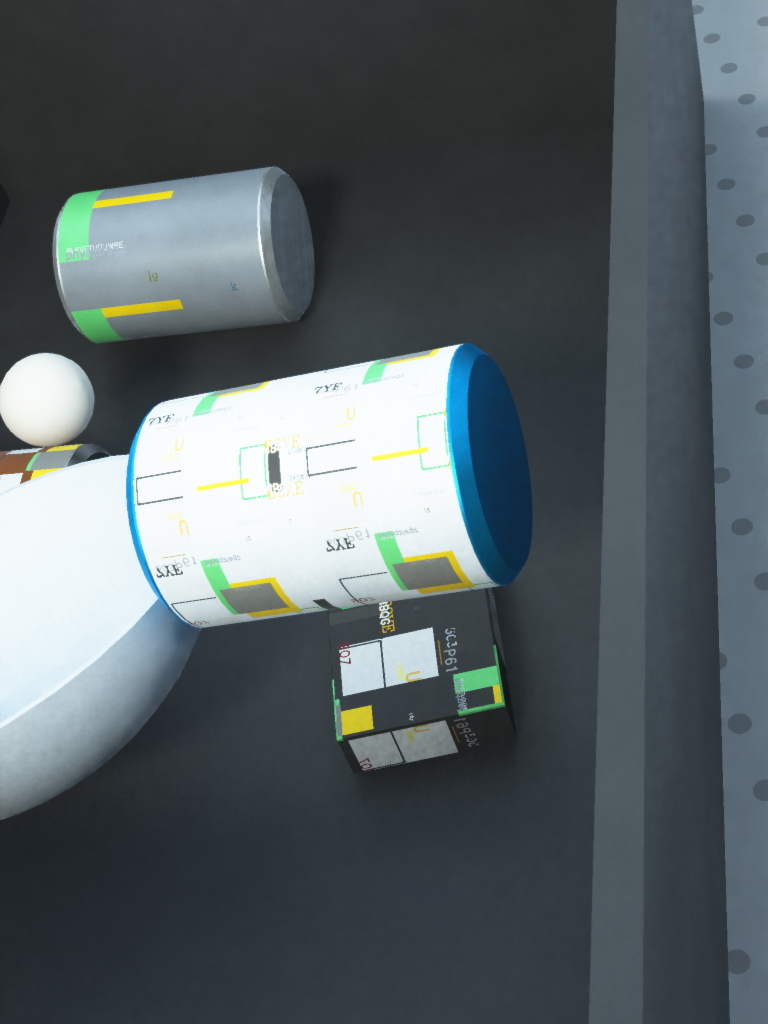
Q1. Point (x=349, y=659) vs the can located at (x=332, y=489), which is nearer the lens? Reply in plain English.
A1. That would be the can located at (x=332, y=489).

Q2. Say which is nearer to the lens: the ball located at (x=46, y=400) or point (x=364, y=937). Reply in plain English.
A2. I'd say point (x=364, y=937).

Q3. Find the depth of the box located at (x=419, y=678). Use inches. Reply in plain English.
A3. Estimated at 24.0in.

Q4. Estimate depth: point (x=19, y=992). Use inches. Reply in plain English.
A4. Its depth is about 23.5in.

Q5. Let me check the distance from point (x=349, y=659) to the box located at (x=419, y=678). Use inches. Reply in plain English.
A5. 1.2in or so.

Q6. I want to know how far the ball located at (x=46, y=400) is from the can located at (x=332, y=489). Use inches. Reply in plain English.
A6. About 9.4in.

